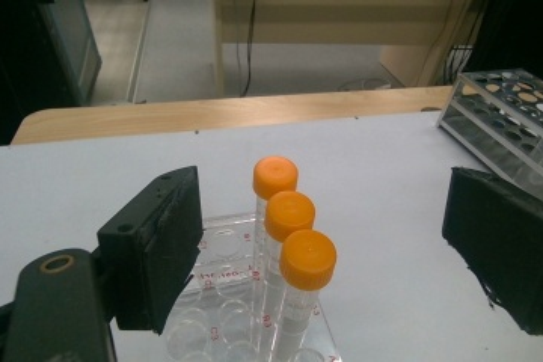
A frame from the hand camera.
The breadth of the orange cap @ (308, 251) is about 0.7 in.
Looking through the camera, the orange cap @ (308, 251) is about 4.7 in away.
